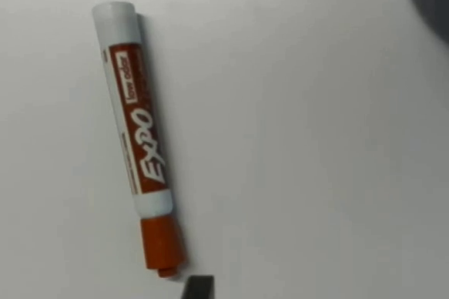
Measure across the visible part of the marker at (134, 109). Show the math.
True size: about 12.2 cm
Opposite edges: (113, 1), (168, 277)
Apparent size = sqrt((168 - 113)^2 + (277 - 1)^2) = 281 px
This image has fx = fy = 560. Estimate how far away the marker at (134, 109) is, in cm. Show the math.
Distance = focal length * true size / apparent size = 560 * 12.2 / 281 = 24.3 cm
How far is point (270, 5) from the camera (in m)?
0.246
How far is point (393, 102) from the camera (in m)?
0.247
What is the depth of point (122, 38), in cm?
23.9
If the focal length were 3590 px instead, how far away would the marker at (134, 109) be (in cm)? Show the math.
Distance = focal length * true size / apparent size = 3590 * 12.2 / 281 = 155.9 cm
